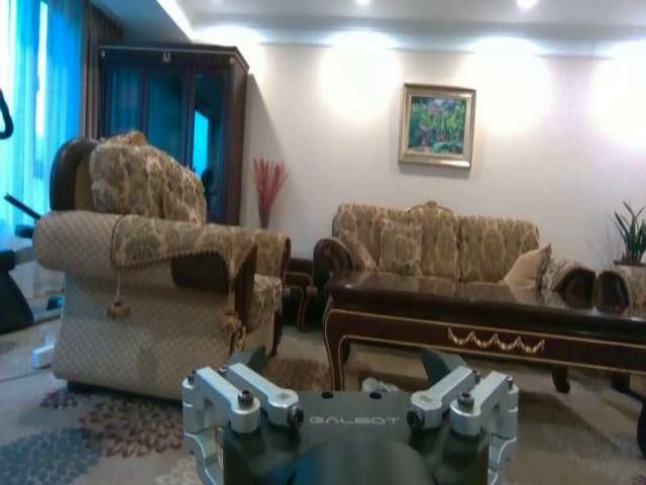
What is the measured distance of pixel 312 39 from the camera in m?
3.743

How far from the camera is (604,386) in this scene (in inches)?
92.09

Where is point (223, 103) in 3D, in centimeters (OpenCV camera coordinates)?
(-109.5, -110.4, 345.9)

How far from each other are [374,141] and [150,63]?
2.503 m

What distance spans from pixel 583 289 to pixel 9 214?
4.882m

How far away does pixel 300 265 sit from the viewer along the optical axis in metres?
2.886

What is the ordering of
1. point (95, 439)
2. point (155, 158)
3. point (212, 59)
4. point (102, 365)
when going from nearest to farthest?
point (95, 439) → point (102, 365) → point (155, 158) → point (212, 59)

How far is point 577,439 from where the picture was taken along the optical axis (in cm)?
164.9

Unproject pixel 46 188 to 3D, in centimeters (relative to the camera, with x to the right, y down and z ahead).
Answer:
(-279.4, -40.3, 324.5)

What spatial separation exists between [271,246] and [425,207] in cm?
185.2

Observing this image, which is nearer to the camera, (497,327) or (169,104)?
(497,327)

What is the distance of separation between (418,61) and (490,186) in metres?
1.299

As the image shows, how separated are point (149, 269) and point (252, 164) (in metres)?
2.536

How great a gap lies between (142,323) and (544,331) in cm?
191.4

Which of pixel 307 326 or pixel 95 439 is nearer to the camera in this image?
pixel 95 439

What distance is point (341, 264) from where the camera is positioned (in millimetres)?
2790

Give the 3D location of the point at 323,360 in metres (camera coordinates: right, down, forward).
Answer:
(-0.026, 0.624, 2.327)

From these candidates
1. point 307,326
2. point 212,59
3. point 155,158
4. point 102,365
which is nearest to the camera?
point 102,365

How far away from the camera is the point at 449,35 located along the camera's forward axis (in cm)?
358.3

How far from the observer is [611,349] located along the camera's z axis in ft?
4.968

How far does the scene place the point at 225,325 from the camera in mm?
1364

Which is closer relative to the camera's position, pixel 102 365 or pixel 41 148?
pixel 102 365

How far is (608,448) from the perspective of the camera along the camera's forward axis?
159.7 cm
